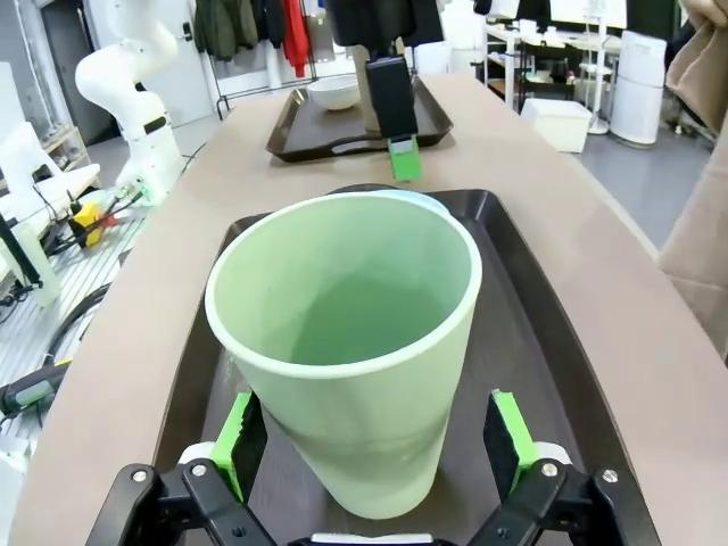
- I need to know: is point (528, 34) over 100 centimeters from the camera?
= Yes
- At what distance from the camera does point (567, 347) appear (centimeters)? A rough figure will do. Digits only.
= 27
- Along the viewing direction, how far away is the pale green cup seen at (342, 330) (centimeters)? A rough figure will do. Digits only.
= 18
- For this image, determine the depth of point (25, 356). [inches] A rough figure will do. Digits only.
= 21
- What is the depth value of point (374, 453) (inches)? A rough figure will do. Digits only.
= 5
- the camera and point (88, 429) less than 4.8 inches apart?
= No
